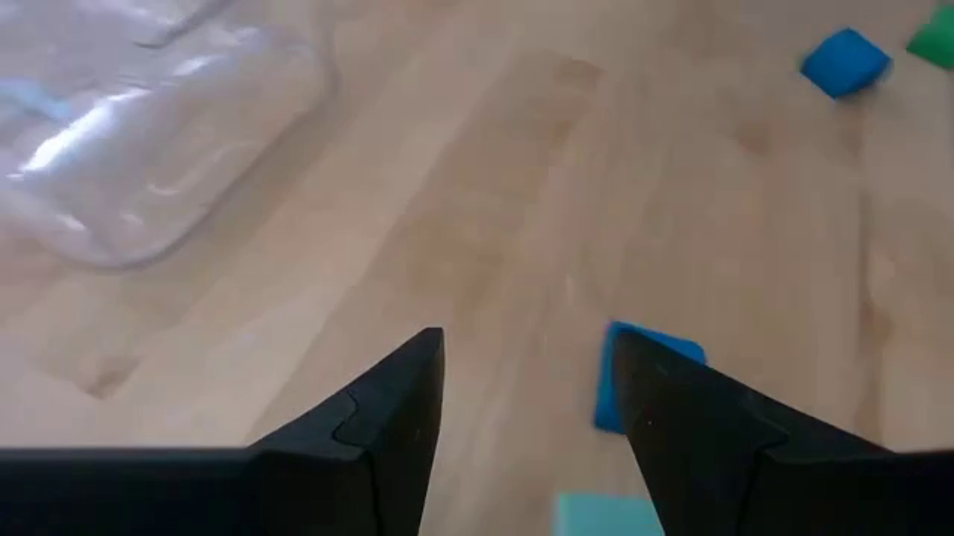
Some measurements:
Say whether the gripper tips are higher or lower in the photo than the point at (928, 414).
higher
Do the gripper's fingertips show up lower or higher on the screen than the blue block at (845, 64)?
lower
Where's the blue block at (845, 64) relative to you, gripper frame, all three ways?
right by 187 millimeters, up by 73 millimeters, forward by 186 millimeters
